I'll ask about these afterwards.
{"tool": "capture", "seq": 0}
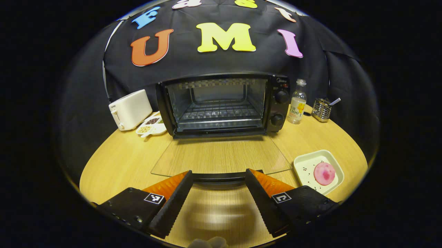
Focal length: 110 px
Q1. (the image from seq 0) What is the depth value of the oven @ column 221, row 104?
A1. Roughly 42.0 centimetres

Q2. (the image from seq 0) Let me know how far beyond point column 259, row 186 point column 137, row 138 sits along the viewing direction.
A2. Roughly 23.2 centimetres

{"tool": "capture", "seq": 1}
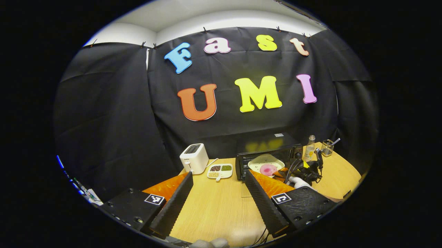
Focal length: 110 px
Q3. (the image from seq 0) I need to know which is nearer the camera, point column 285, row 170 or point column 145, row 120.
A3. Point column 285, row 170

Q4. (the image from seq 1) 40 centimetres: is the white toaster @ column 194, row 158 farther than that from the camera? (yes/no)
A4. Yes

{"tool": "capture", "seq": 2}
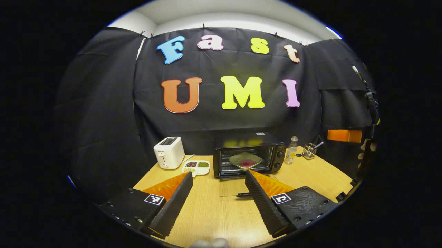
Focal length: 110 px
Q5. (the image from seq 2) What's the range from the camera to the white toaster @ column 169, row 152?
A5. Roughly 50.8 centimetres

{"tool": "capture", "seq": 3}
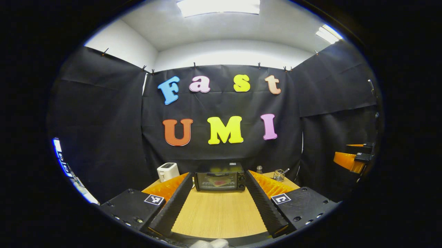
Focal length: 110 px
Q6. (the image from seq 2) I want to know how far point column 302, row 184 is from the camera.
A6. Roughly 34.0 centimetres

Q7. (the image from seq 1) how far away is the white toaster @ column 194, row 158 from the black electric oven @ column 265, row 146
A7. Roughly 38.1 centimetres

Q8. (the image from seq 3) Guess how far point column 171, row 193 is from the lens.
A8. Roughly 8.5 centimetres

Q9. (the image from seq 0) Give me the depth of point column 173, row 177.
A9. Roughly 11.7 centimetres

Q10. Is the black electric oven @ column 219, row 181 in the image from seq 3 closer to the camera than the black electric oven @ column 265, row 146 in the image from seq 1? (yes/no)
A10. No

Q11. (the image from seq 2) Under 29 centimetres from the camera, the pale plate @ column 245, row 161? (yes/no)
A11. No

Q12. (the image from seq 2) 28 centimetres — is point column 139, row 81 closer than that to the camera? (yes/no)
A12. No

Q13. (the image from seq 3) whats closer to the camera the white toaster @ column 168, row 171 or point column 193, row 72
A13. The white toaster @ column 168, row 171

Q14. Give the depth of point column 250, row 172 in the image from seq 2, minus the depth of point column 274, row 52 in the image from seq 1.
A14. -51.8 centimetres

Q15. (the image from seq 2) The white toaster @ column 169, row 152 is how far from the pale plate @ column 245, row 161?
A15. Roughly 39.5 centimetres

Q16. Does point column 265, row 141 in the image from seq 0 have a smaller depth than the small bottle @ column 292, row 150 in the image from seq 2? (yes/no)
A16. Yes

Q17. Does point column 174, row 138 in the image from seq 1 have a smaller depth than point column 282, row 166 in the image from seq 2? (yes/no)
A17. No

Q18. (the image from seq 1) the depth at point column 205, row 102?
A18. Roughly 80.6 centimetres

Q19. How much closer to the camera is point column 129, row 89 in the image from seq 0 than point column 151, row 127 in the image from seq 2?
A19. 25.9 centimetres

